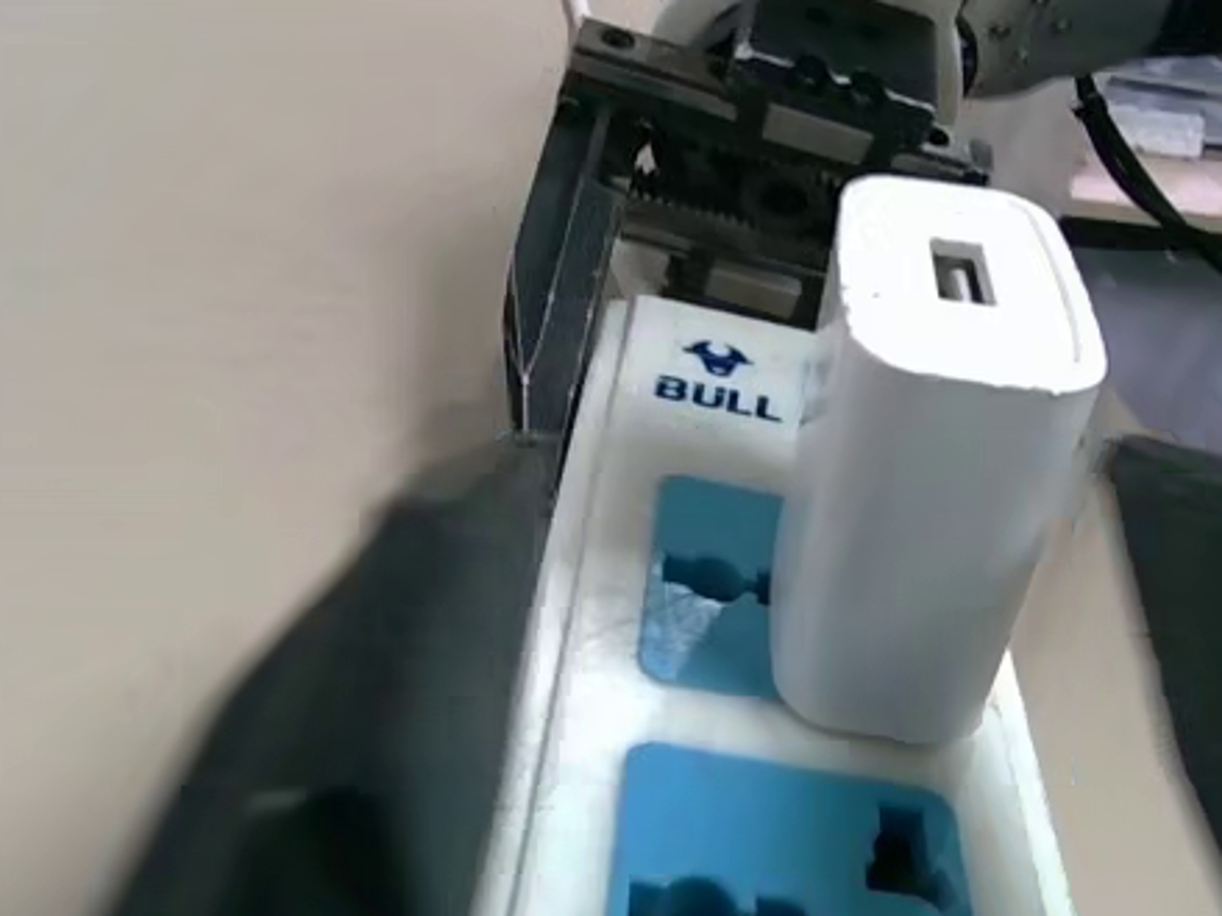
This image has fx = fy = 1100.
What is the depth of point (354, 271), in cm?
25.0
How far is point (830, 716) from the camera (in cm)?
11.0
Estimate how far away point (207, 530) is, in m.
0.181
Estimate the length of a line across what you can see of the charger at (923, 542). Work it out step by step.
Physical size ~ 6.0 cm
Edges: (886, 739), (991, 189)
Size in the image = sqrt((991 - 886)**2 + (739 - 189)**2) = 560 px
